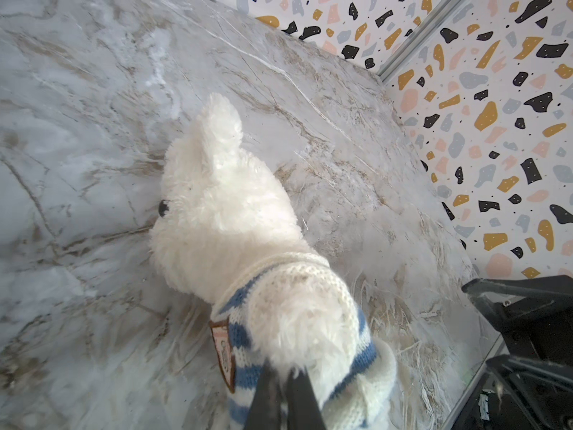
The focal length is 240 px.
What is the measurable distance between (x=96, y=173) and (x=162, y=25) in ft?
0.78

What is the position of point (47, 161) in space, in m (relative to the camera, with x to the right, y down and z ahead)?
(-0.204, -0.043, 0.204)

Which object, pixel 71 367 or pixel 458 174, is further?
pixel 458 174

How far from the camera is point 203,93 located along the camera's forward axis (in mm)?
332

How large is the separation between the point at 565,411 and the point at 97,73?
47.5 centimetres

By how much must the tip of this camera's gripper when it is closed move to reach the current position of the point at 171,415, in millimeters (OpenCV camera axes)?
(-88, 92, 89)

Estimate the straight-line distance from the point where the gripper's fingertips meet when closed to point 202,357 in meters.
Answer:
0.15

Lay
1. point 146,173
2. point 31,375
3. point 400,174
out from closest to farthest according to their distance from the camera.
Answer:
point 31,375, point 146,173, point 400,174

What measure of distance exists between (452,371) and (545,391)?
288mm

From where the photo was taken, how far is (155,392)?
0.18 meters

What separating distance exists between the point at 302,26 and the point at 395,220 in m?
0.46

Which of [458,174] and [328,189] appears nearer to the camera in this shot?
[328,189]

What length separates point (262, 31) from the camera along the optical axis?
1.577 ft

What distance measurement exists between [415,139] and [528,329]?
0.65 meters

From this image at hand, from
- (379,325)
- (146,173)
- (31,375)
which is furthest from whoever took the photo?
(379,325)

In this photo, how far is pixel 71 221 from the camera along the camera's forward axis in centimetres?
19.6

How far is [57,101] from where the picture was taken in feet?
0.74

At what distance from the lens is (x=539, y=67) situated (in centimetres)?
56.3

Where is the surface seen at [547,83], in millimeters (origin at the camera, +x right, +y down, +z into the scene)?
(572, -269, 555)

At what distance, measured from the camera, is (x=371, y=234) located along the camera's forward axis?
0.42 metres

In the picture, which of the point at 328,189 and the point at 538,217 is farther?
the point at 538,217

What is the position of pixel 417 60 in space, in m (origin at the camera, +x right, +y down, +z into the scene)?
(0.382, -0.418, 0.732)

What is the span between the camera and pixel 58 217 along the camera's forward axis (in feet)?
0.63

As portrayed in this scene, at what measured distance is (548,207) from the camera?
0.56 m

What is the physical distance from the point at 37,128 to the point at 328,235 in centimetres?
33.0

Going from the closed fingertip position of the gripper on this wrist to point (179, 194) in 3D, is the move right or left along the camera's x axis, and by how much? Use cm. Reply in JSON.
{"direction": "left", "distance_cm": 6.6}

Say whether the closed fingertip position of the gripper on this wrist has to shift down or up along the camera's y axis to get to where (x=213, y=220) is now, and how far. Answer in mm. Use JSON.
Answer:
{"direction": "up", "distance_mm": 52}
